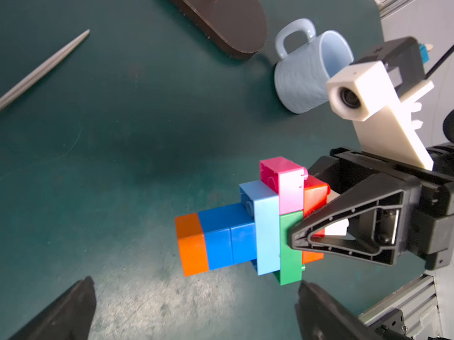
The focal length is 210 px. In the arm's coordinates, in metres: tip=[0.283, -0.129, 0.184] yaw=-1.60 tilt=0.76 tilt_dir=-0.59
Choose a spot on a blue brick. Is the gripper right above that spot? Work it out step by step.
Blue brick: pixel (258, 198)
Where the gripper would land: (130, 243)
Offset right in the picture ≈ 0.071 m
Offset up in the picture ≈ 0.043 m
Picture right, in the arm's axes = (cos(yaw), sin(yaw)) = (cos(-1.60), sin(-1.60)) = (-0.029, -1.000)
Picture up, in the arm's axes = (-sin(yaw), cos(yaw)) = (1.000, -0.029)
Move = offset right × picture right + offset up × picture up = 0.071 × (-0.029, -1.000) + 0.043 × (1.000, -0.029) = (0.041, -0.072) m
New position = tip + move = (0.283, -0.129) + (0.041, -0.072) = (0.324, -0.201) m
Distance to move = √(0.041² + (-0.072)²) = 0.083 m
Lined up (within 0.02 m)? 0.083 ≥ 0.02, so no
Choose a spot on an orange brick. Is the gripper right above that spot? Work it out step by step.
Orange brick: pixel (190, 235)
Where the gripper would land: (130, 243)
Offset right in the picture ≈ 0.023 m
Offset up in the picture ≈ 0.018 m
Picture right, in the arm's axes = (cos(yaw), sin(yaw)) = (cos(-1.60), sin(-1.60)) = (-0.029, -1.000)
Picture up, in the arm's axes = (-sin(yaw), cos(yaw)) = (1.000, -0.029)
Move = offset right × picture right + offset up × picture up = 0.023 × (-0.029, -1.000) + 0.018 × (1.000, -0.029) = (0.017, -0.024) m
New position = tip + move = (0.283, -0.129) + (0.017, -0.024) = (0.300, -0.153) m
Distance to move = √(0.017² + (-0.024)²) = 0.029 m
Lined up (within 0.02 m)? 0.029 ≥ 0.02, so no
